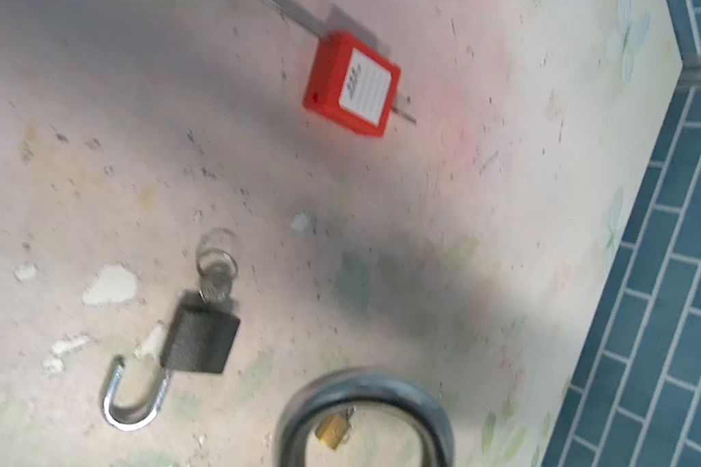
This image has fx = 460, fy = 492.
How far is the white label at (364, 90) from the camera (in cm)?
23.4
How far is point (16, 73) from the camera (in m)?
0.16
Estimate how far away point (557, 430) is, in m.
0.69
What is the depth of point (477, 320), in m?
0.42
